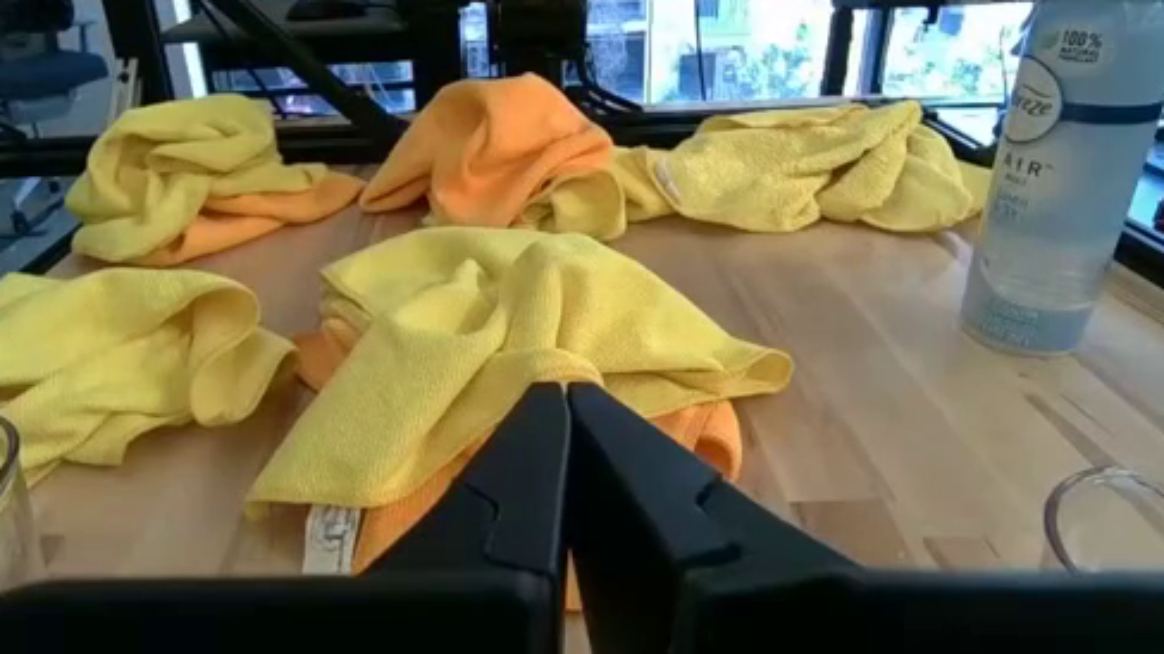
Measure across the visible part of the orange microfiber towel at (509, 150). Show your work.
Actual span ≈ 18.0 cm
Edges: (383, 164), (608, 140)
Span in the image = √((608 − 383)² + (164 − 140)²) = 226 px
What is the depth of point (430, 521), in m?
0.07
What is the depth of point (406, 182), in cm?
60.9
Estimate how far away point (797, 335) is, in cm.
43.6
